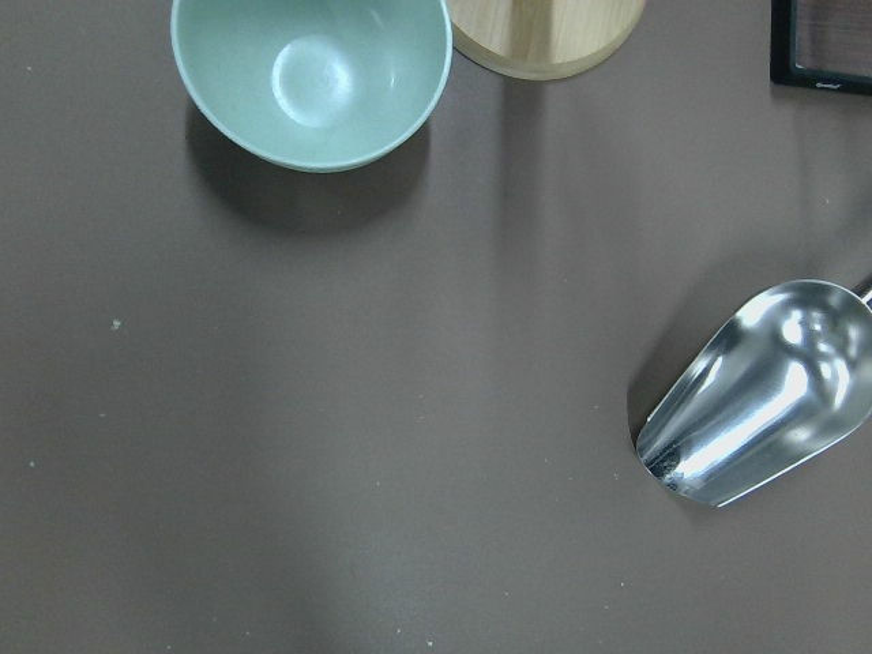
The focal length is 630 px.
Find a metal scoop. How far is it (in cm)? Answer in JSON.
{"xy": [777, 388], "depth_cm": 37.3}
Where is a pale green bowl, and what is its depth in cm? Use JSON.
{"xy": [319, 85], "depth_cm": 35.2}
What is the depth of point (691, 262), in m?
0.390
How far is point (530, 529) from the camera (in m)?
0.367
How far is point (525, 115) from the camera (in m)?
0.378
